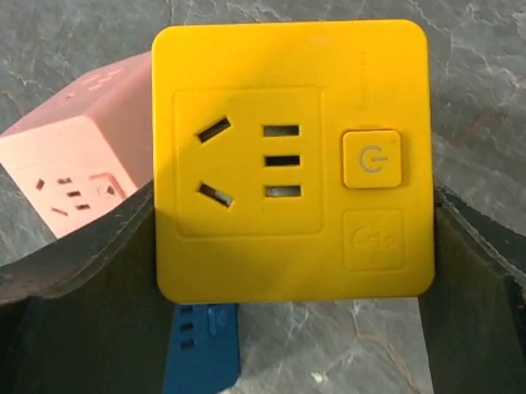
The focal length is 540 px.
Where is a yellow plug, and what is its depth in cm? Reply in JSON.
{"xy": [293, 127], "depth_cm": 11.4}
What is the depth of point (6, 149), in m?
0.20
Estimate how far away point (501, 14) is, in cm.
19.8
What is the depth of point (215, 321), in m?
0.22
